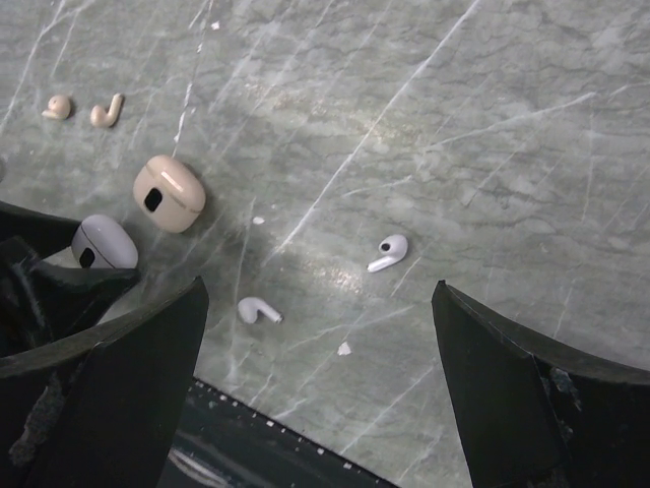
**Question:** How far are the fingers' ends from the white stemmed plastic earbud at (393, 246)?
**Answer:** about 3.9 inches

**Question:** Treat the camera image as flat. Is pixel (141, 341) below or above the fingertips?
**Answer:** below

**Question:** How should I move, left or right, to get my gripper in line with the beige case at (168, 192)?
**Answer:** left

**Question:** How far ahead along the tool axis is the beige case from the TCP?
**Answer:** about 4.8 inches

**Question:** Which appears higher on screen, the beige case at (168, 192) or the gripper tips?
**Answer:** the beige case at (168, 192)

